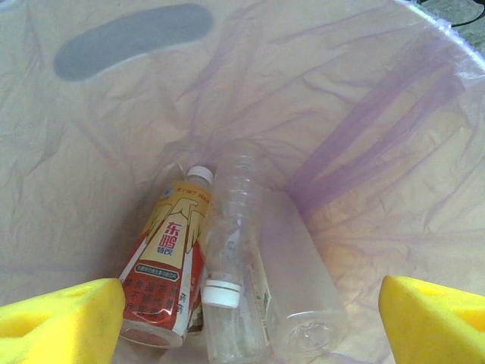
Input: Suppose two copies of the yellow-and-red labelled bottle at (x=161, y=276) slid sideways at the same speed in opposite directions. Which way, right or left, is the one that exits the photo first going?
Output: left
Input: To grab the yellow-and-red labelled bottle at (x=161, y=276), should the gripper move toward the left or right side of the image?
Output: left
